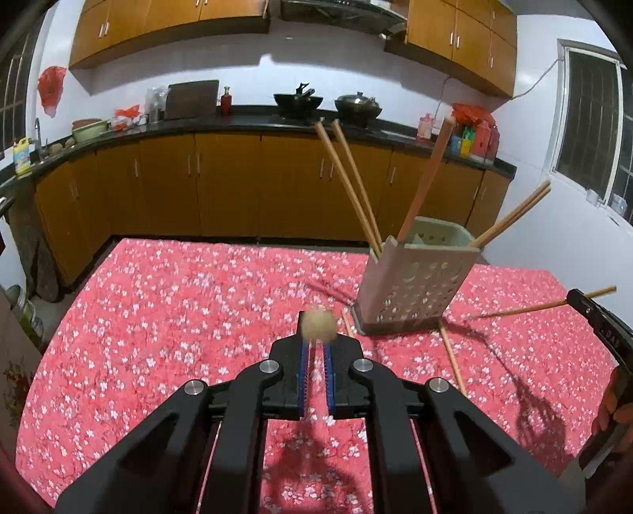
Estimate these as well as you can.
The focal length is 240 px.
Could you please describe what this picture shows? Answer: A black gripper extends over a table with a patterned cloth, on which stands a perforated holder containing wooden sticks, while a kitchen with wooden cabinets is visible behind it.
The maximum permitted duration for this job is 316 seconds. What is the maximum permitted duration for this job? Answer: 316 seconds
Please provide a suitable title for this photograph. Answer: Robotic Gripper in a Kitchen
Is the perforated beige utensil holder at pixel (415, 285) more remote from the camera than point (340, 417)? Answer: Yes.
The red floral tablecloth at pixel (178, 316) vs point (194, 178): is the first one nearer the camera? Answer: Yes.
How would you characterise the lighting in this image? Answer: The scene is brightly and clearly lit, with some shadows falling on the table.
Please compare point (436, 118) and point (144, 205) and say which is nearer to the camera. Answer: Point (144, 205).
